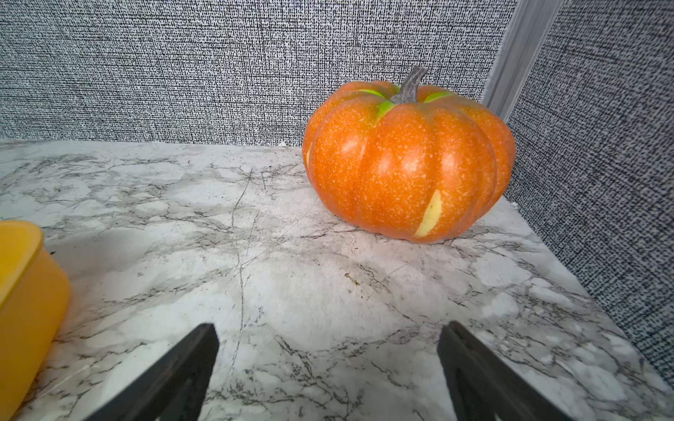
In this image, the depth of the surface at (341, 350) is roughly 18.9 cm.
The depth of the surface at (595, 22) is 26.9 cm.
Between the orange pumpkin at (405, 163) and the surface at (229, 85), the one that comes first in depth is the orange pumpkin at (405, 163).
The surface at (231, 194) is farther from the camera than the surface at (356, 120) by 12.5 cm.
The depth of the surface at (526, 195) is 35.8 cm.
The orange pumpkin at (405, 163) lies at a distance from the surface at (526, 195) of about 29.1 cm.
